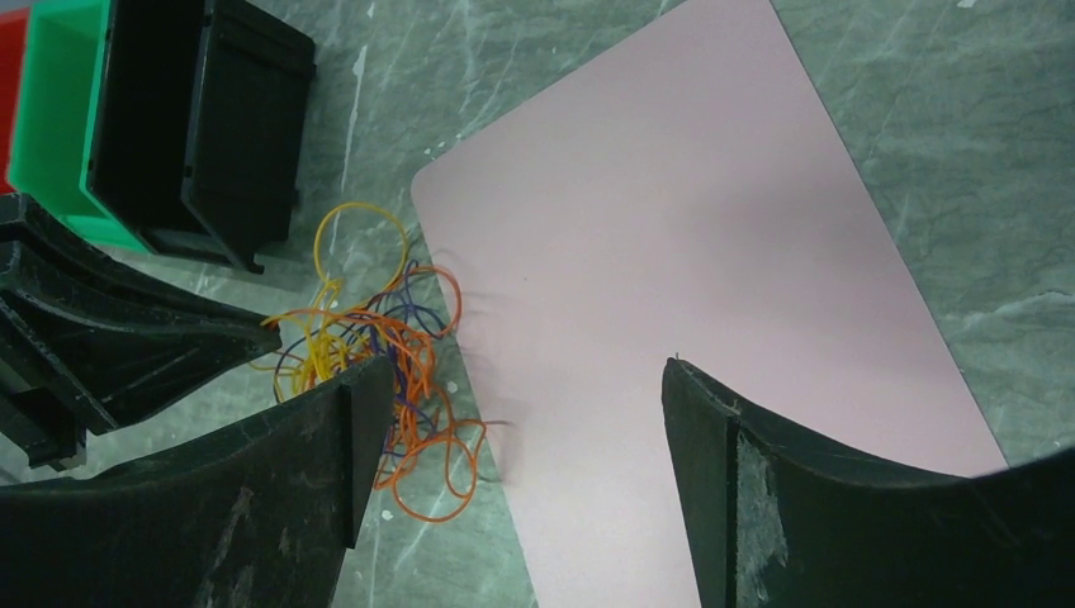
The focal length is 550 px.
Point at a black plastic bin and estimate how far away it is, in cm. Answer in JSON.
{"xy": [192, 167], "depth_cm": 31.9}
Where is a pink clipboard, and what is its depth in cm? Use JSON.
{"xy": [654, 227], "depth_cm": 27.1}
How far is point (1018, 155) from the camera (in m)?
0.21
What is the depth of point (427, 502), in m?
0.33
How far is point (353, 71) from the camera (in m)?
0.38
